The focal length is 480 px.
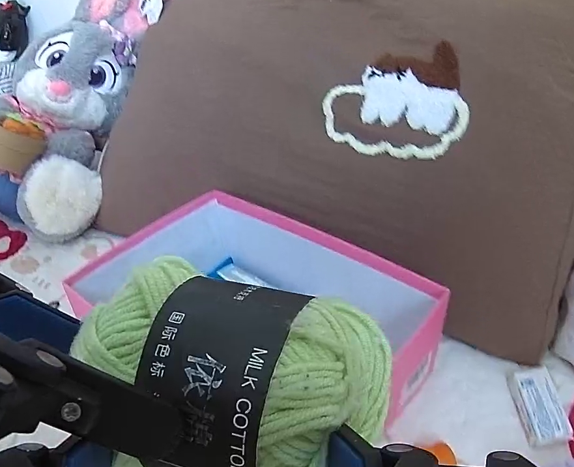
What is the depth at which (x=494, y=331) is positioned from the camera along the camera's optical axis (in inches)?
17.21

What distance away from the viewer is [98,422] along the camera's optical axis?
9.5 centimetres

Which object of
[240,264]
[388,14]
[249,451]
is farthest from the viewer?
[240,264]

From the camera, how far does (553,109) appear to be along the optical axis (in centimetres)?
35.8

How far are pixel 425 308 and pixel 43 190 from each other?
0.491 m

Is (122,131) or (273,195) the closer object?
(273,195)

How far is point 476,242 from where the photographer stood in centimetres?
41.3

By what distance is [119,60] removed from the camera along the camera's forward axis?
687 mm

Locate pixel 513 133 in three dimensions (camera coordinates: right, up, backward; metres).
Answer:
(0.193, 0.090, -0.377)

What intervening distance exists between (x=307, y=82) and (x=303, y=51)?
40 mm

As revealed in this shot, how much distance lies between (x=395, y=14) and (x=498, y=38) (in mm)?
109

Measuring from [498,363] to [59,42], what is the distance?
2.328 feet

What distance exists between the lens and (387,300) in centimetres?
42.2

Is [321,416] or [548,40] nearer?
[321,416]

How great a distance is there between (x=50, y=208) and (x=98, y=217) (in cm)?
7.2

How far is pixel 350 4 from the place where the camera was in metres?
0.481

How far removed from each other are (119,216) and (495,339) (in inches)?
19.01

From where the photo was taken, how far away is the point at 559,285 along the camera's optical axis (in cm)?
40.4

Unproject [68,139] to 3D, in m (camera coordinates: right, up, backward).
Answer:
(-0.306, 0.145, -0.642)

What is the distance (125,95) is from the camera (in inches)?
27.58

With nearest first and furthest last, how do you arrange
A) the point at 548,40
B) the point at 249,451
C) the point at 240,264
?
the point at 249,451 < the point at 548,40 < the point at 240,264

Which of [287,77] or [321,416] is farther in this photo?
[287,77]

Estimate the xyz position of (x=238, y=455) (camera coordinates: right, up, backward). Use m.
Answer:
(-0.011, -0.054, -0.110)
